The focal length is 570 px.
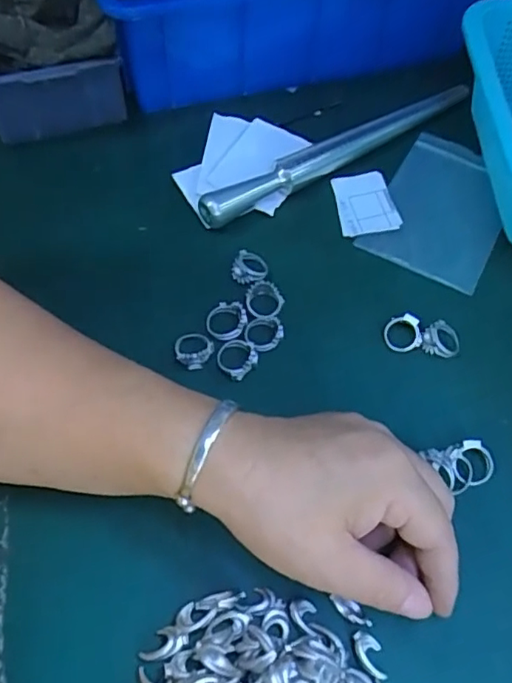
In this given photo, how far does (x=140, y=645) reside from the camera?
0.815 feet

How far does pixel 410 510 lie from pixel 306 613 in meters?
0.074

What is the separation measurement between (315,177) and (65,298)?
18.5cm

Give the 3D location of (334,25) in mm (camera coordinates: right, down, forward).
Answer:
(55, -222, 400)

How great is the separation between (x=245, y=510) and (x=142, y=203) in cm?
23.7

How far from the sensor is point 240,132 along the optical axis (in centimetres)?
40.6

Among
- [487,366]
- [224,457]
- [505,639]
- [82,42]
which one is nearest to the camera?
[224,457]

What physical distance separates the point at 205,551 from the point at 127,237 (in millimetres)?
209

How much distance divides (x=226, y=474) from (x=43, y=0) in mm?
390

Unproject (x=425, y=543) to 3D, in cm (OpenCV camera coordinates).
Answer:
(6.9, 8.2, 23.2)

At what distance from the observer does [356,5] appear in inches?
15.38

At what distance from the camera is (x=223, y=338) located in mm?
329

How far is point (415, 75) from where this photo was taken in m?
0.418

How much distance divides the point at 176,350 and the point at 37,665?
160 millimetres

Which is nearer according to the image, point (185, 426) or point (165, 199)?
point (185, 426)

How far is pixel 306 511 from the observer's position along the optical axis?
0.219m

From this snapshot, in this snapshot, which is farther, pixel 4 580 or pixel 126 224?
pixel 126 224

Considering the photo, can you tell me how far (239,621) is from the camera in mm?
251

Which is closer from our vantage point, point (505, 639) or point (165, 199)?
point (505, 639)

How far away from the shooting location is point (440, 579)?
24.1 cm

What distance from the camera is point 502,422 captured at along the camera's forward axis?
0.313 metres

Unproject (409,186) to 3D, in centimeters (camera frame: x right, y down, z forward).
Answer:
(10.4, -10.5, 38.5)

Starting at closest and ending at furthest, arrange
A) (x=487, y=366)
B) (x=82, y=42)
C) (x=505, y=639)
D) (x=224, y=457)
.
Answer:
(x=224, y=457)
(x=505, y=639)
(x=487, y=366)
(x=82, y=42)
